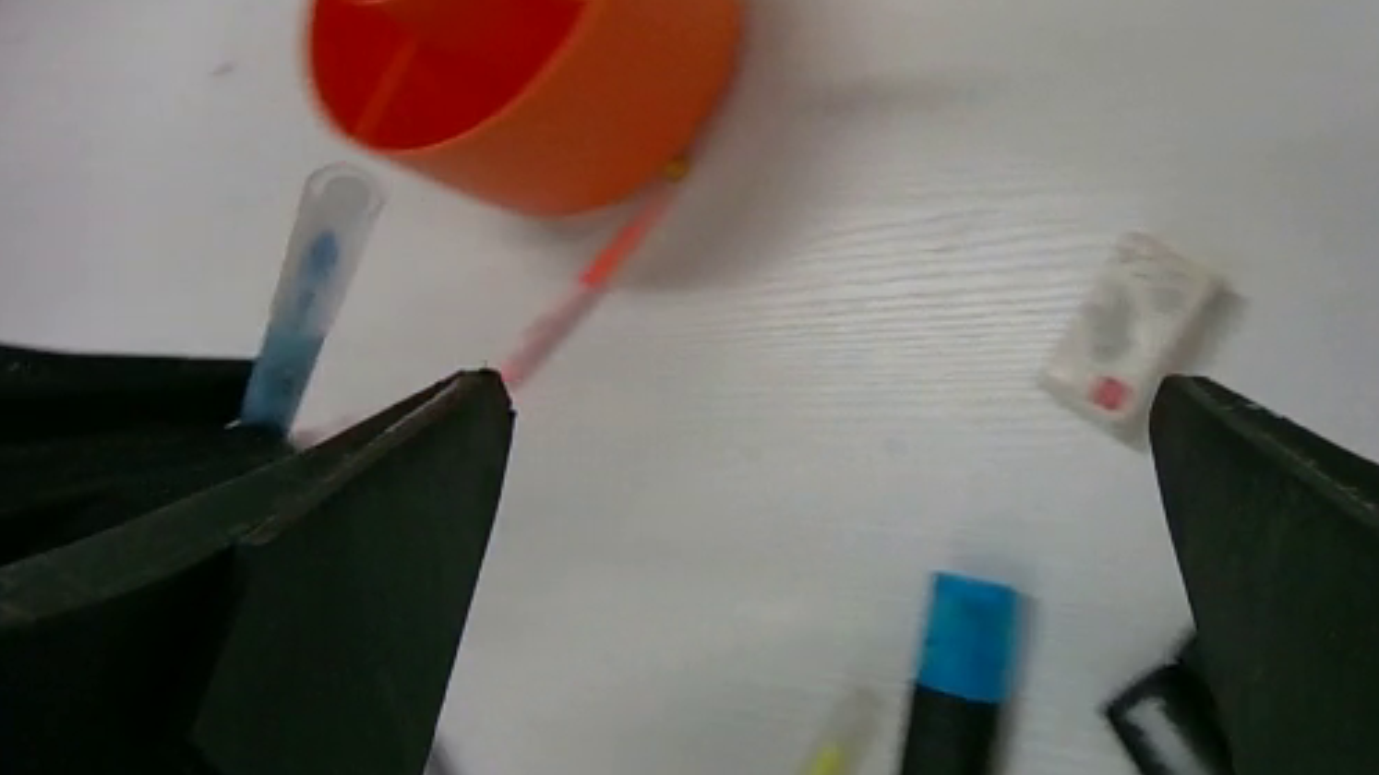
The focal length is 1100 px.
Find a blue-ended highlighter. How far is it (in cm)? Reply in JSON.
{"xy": [940, 748], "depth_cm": 30.4}
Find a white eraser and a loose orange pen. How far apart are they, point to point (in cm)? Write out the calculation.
White eraser: pixel (1133, 327), depth ≈ 31.7 cm
Loose orange pen: pixel (591, 278), depth ≈ 43.1 cm
Offset across the image ≈ 18.2 cm
Depth offset = 43.1 − 31.7 = 11.4 cm
Distance = √(offset across the image² + depth offset²) = √(18.2² + 11.4²) = 21.5 cm
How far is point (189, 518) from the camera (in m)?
0.093
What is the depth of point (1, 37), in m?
0.716
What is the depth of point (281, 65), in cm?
56.7
